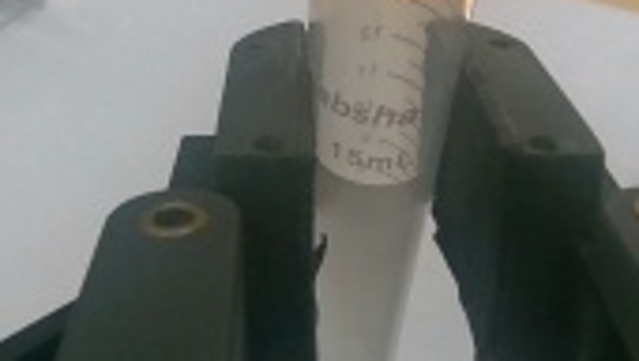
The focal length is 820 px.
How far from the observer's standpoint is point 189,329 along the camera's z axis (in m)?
0.06

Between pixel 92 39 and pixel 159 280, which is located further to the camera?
pixel 92 39

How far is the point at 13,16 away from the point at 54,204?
13.7 centimetres

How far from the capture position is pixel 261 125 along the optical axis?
0.251 feet

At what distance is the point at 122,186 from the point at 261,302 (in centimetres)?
24.1

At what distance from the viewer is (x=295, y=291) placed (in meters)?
0.08

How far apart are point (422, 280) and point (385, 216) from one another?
0.19m

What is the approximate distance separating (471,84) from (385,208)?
0.62 inches

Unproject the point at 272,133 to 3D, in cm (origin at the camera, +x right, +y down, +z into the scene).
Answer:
(-0.4, -0.4, 7.5)

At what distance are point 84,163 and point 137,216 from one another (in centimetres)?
25.8

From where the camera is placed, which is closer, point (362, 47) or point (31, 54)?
point (362, 47)

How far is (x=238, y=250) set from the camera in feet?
0.22

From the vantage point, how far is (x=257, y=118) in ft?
0.25

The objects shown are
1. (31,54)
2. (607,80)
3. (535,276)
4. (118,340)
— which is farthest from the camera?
(31,54)

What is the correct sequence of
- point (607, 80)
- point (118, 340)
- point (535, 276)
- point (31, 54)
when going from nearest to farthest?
1. point (118, 340)
2. point (535, 276)
3. point (607, 80)
4. point (31, 54)

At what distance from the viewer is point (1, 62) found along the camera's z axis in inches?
14.46

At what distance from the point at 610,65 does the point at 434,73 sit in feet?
1.01

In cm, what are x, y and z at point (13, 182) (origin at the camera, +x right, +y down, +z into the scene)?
(-11.6, 0.0, 31.1)

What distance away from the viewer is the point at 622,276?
0.223 ft

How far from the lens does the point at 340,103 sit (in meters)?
0.07

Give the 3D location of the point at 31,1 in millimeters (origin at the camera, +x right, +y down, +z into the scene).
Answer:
(-144, -89, 401)

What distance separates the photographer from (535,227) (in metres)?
0.08

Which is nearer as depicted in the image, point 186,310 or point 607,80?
point 186,310
